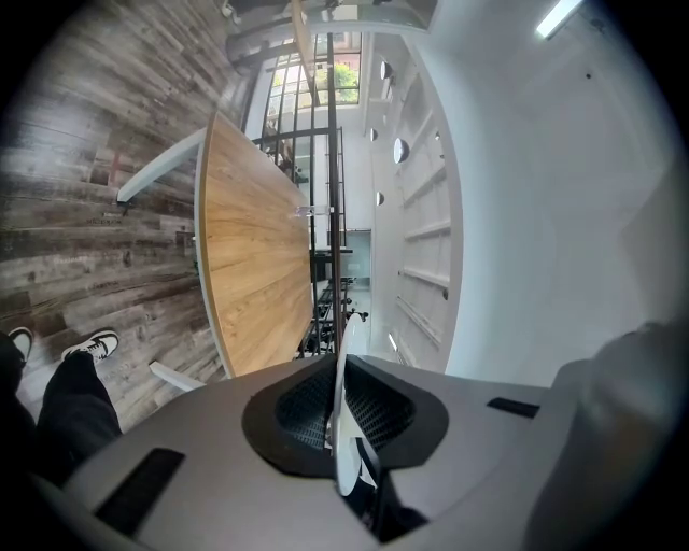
Query: Estimate the distance between the camera and the surface at (265, 312). Give it in metres. A rough figure will do. Answer in JSON.
Result: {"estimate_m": 0.6}
Query: What's the camera depth reading for the surface at (205, 250)? Give it in metres. A rough figure will do. Answer in JSON.
Result: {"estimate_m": 0.3}
Query: farther from camera: the surface at (348, 149) or the surface at (310, 274)? Answer in JSON.
Result: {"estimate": "surface at (348, 149)"}
Query: Of the surface at (214, 273) and the surface at (405, 221), which has the smaller depth? Answer in JSON.
Result: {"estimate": "surface at (214, 273)"}
Query: how far away is the surface at (360, 144) from the camera in this shot
Give it in metres. A rough figure will do. Answer in JSON.
Result: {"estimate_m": 5.0}
Query: Compute the norm of the vector from the surface at (310, 274) to the surface at (360, 144). Give it in metres. A rough figure will do. Answer in JSON.
Result: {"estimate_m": 6.1}
